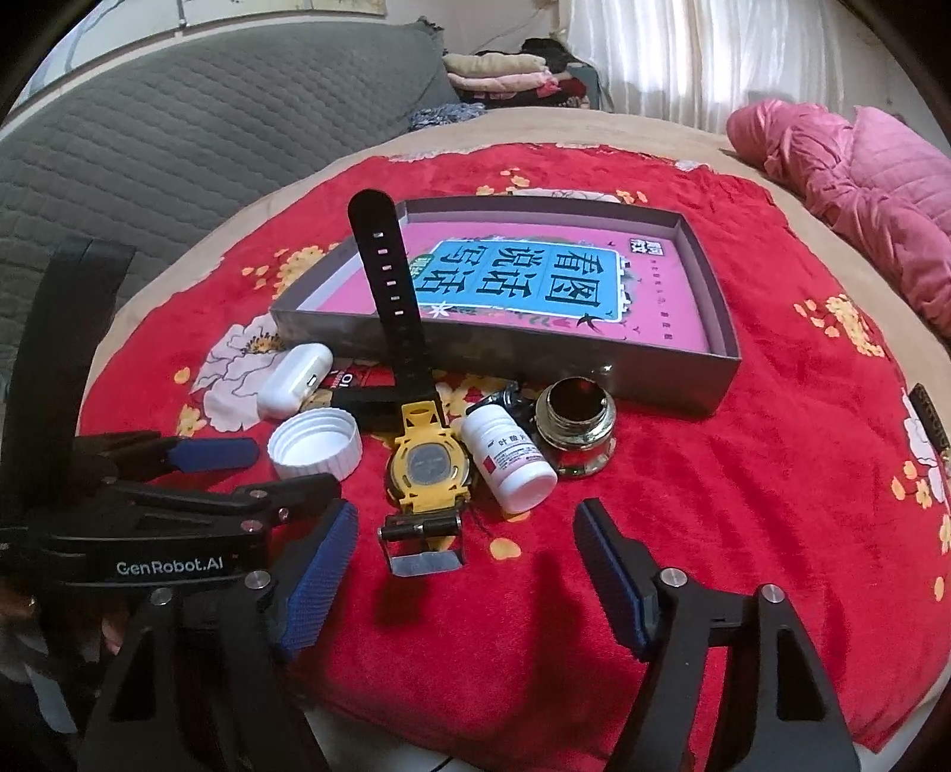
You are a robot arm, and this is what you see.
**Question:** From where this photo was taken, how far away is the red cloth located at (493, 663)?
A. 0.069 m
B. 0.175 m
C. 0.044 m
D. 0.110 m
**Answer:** D. 0.110 m

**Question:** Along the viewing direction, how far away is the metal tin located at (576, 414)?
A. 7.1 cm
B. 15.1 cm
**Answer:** B. 15.1 cm

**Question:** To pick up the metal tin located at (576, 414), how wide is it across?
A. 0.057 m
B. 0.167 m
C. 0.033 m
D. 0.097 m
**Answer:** C. 0.033 m

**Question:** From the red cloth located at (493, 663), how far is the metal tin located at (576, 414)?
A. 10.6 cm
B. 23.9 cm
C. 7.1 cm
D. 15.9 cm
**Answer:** A. 10.6 cm

